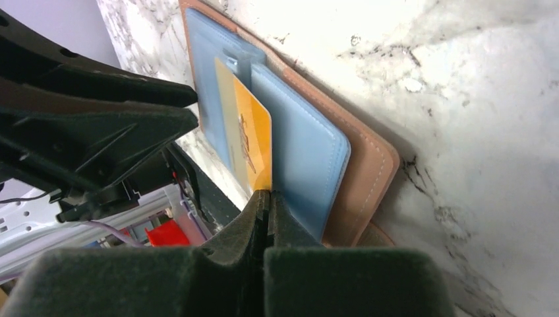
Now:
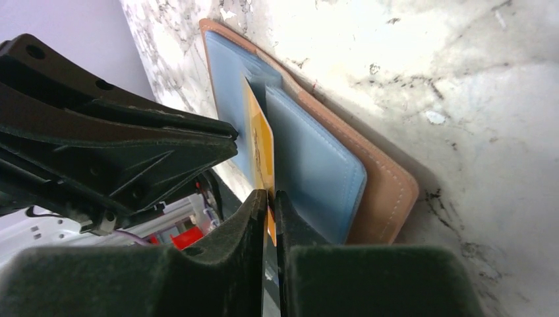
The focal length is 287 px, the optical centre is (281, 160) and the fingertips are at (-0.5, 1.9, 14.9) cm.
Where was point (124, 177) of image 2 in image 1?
[89, 154]
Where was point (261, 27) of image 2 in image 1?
[242, 3]
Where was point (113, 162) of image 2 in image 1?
[76, 137]
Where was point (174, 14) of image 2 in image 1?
out of view
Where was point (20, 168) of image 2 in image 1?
out of view
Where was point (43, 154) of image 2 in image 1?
[5, 127]
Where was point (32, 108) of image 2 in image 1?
out of view
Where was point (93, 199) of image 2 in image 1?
[58, 175]
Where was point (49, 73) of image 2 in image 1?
[13, 38]
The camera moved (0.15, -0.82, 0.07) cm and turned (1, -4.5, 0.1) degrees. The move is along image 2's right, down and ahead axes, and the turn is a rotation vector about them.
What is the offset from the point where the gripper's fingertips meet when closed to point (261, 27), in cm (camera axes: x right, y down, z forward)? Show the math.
In image 1: (242, 3)
Lens distortion: small
Without the rotation = (242, 3) rotated by (-1, 4.5, -0.1) degrees = (265, 11)
Parallax in y = 11 - 27 = -16 px
Pixels from centre = 11 - 160 = -149 px
Depth = (focal length * move down - pixels from centre * move ahead) / parallax = (287 * (-0.82) - (-149) * 0.07) / (-16) = (-235.34 - (-10.43)) / (-16) = -224.91 / (-16) = 14.1 cm
Right of the camera = (x - centre x) * depth / focal length = (261 - 281) * 14.1 / 287 = -1.0 cm
Down from the camera = (y - centre y) * depth / focal length = (27 - 160) * 14.1 / 287 = -6.5 cm
From the fingertips = (right, down, depth) - fingertips = (-1.0, -6.5, 14.1) - (-0.5, 1.9, 14.9) = (-0.5, -8.4, -0.8) cm
Would the fingertips close on that exact spot? no
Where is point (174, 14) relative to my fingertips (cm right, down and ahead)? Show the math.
In image 1: out of view, so can't triangulate
Depth by eye: about 24.9 cm
Right of the camera = (x - centre x) * depth / focal length = (174 - 281) * 24.9 / 287 = -9.3 cm
Down from the camera = (y - centre y) * depth / focal length = (14 - 160) * 24.9 / 287 = -12.7 cm
From the fingertips = (right, down, depth) - fingertips = (-9.3, -12.7, 24.9) - (-0.5, 1.9, 14.9) = (-8.8, -14.6, 10.0) cm
Would the fingertips close on that exact spot? no
